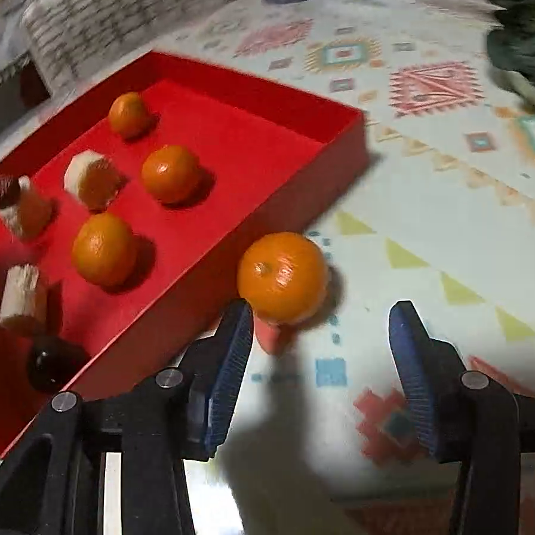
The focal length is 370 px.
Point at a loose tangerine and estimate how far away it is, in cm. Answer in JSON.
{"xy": [283, 276], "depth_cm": 13.0}
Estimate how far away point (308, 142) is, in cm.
22.0
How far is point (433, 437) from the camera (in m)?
0.064
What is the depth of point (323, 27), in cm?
35.0
